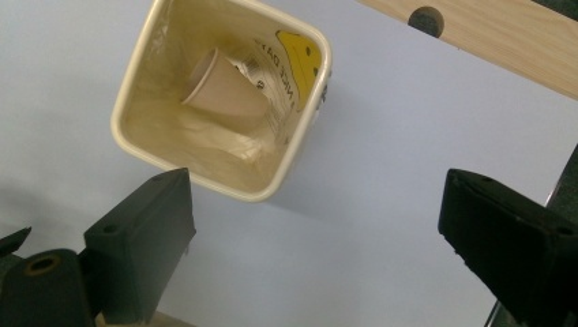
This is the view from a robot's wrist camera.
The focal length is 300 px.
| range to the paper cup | 308mm. |
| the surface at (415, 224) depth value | 412mm. |
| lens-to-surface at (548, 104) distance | 398mm. |
